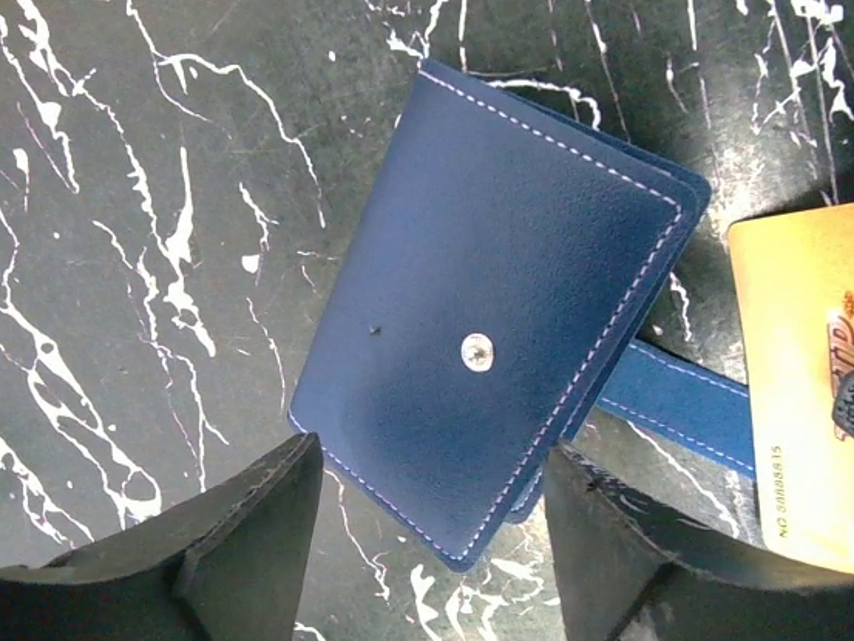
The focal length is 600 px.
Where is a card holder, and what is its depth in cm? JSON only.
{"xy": [521, 237], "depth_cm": 13.2}
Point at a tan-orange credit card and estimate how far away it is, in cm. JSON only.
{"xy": [830, 278], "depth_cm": 12.5}
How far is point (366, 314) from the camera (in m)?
0.156
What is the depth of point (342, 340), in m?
0.162
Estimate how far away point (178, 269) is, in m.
0.193
